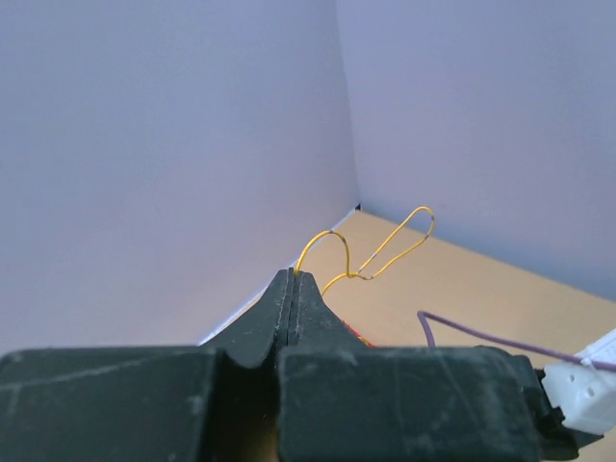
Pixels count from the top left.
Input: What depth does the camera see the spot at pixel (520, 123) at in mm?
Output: 686
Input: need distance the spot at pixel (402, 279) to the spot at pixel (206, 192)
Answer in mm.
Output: 478
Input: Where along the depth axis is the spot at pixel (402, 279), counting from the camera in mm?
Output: 874
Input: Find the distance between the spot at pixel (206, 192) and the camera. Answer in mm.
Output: 716
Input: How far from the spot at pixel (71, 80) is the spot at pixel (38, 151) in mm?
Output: 105
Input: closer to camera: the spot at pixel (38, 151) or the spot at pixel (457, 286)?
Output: spot at pixel (38, 151)
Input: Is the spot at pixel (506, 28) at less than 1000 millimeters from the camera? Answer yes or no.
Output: Yes.
